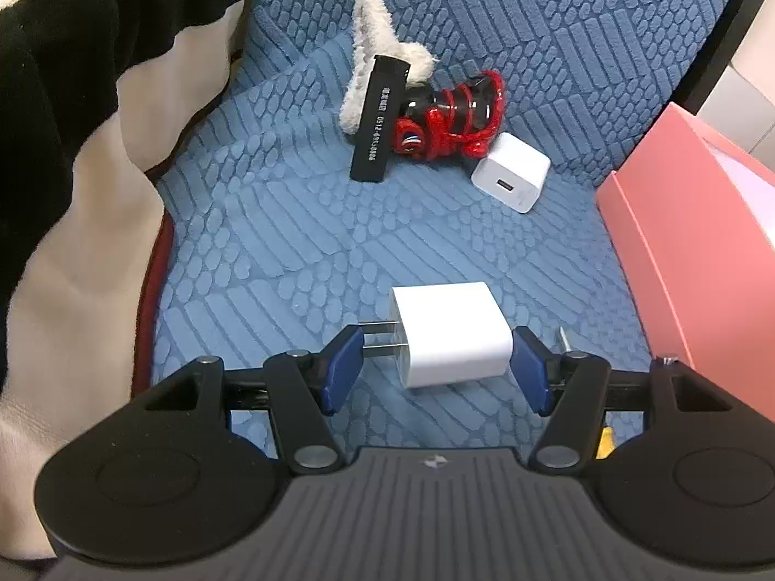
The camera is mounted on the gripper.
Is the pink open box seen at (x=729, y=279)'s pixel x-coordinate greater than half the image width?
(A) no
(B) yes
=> (B)
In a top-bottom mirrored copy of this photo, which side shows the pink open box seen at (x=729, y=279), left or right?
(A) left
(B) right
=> (B)
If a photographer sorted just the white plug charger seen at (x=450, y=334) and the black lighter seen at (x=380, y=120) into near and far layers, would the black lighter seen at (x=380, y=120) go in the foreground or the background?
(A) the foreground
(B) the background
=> (B)
